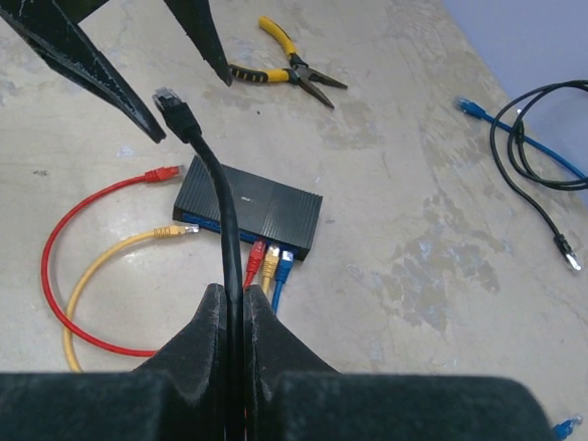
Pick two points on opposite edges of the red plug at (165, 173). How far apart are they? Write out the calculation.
Physical size ≈ 4.1 cm
Edge pixels: (145, 177), (184, 170)
Size in pixels = √((184 - 145)² + (177 - 170)²) = 40 px
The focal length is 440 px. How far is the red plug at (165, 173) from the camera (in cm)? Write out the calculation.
Distance from the camera = focal length · physical size / size in pixels = 440 · 4.1 / 40 = 45.1 cm
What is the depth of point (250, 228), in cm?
42.4
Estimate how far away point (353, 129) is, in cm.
53.1
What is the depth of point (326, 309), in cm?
42.8
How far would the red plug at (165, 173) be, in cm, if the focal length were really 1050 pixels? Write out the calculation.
Distance from the camera = focal length · physical size / size in pixels = 1050 · 4.1 / 40 = 107.6 cm
